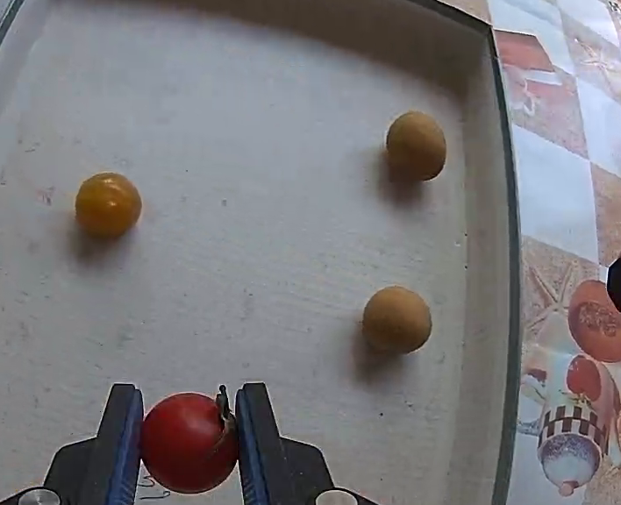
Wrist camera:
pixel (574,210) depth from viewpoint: 27 centimeters
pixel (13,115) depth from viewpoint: 19 centimeters
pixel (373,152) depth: 23 centimeters
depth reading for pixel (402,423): 19 centimeters
